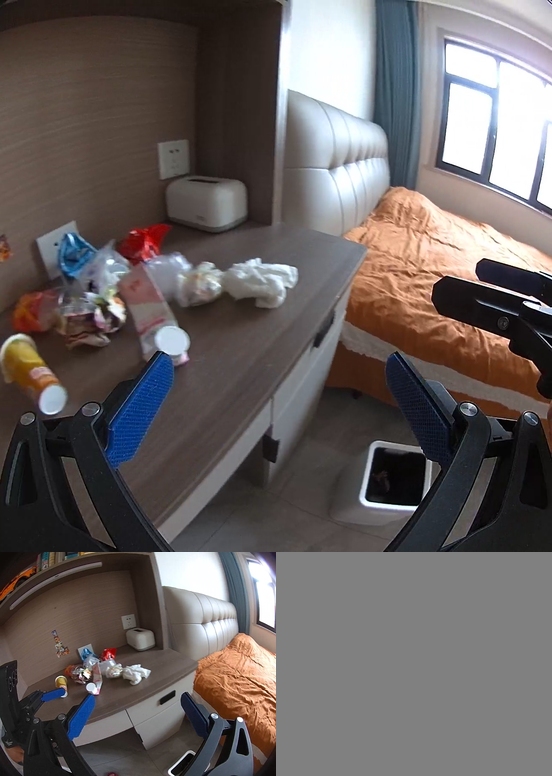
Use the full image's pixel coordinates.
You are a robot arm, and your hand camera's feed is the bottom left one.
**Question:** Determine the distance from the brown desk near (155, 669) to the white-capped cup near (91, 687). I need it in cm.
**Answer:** 23.3 centimeters.

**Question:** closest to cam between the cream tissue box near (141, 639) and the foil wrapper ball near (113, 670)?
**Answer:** The foil wrapper ball.

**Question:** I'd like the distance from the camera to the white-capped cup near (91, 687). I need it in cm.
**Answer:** 29.2 centimeters.

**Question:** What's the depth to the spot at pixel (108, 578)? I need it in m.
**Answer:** 0.434 meters.

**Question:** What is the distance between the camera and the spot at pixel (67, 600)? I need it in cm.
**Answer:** 39.2 centimeters.

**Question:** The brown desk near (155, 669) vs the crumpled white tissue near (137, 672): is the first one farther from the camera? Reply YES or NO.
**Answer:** YES.

